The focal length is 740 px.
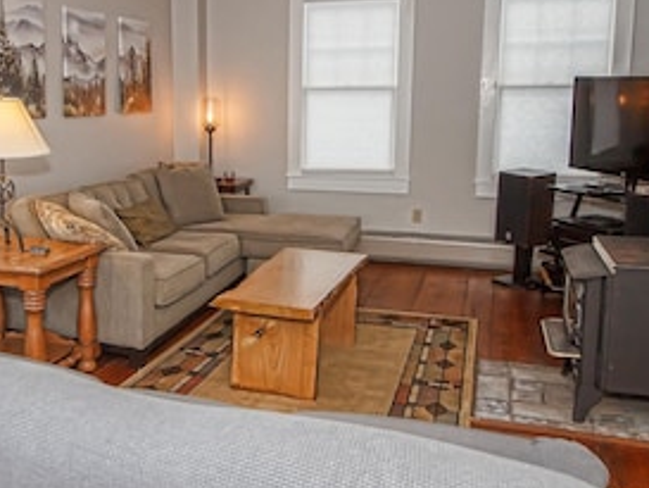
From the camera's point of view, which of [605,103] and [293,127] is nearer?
[605,103]

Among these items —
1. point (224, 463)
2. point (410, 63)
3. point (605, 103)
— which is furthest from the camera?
point (410, 63)

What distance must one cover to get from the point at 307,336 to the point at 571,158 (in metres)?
2.79

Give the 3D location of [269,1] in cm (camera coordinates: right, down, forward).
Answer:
(-48, -205, 620)

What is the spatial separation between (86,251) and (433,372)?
185 centimetres

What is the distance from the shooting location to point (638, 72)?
5688mm

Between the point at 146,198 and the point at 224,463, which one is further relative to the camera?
the point at 146,198

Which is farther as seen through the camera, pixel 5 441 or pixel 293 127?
pixel 293 127

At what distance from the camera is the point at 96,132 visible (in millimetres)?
5098

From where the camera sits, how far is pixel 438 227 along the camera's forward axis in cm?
625

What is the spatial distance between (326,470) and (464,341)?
11.3ft

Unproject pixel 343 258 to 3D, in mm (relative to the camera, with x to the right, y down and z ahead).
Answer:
(87, 77, 4242)

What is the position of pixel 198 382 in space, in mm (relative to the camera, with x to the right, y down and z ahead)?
(-626, 671, 3575)

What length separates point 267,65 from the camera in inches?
248

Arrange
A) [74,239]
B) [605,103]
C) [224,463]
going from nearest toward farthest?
[224,463] < [74,239] < [605,103]

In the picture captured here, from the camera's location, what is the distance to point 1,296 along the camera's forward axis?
3723mm

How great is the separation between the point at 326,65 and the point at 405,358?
3037mm

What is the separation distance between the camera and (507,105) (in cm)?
594

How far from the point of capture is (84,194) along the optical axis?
435 centimetres

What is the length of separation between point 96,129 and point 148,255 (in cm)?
167

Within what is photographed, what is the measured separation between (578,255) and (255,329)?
1526 mm

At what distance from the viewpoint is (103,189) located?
473 cm

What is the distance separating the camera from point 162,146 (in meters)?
6.19
